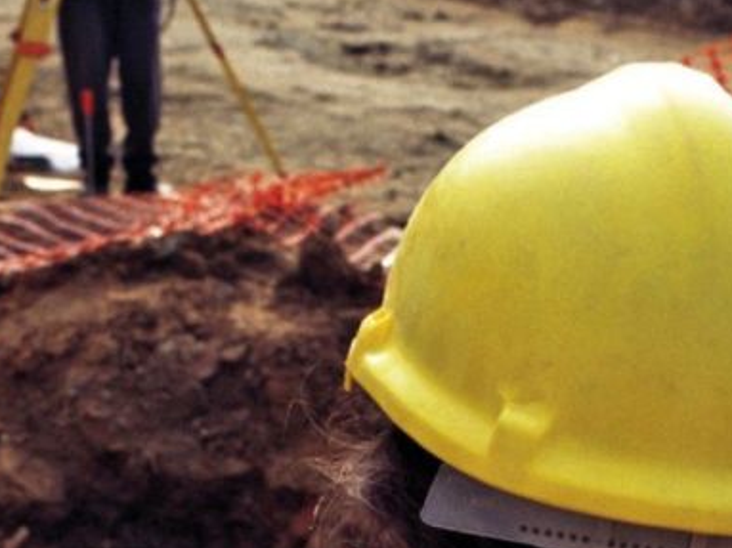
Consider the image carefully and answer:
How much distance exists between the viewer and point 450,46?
11591 millimetres

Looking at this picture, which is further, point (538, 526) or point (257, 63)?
point (257, 63)

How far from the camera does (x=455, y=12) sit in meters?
13.1

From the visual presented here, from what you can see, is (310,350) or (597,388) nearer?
(597,388)

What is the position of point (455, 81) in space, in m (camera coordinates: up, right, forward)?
(1.15, 0.53, 10.71)

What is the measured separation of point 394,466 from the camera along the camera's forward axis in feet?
4.80

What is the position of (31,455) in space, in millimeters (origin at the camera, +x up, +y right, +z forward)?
(-493, -908, 4842)

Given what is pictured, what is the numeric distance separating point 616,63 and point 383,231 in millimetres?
4688

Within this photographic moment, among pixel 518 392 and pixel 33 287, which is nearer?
pixel 518 392

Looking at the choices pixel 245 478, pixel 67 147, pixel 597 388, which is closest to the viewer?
pixel 597 388

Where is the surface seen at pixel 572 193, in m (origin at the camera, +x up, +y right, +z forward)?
(0.06, 0.15, 1.32)

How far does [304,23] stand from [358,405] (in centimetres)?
1093

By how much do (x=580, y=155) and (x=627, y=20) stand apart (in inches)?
453

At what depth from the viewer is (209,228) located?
5823mm

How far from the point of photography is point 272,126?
9.26 meters

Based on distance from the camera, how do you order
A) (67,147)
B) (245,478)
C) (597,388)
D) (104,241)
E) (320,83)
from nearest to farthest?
1. (597,388)
2. (245,478)
3. (104,241)
4. (67,147)
5. (320,83)

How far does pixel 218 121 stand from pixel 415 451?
312 inches

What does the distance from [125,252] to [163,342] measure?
66 cm

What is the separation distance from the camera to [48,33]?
694 centimetres

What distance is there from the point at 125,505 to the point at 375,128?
466 centimetres

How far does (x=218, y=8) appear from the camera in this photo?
509 inches

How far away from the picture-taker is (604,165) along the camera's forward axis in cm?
132

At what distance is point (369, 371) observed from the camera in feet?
4.87
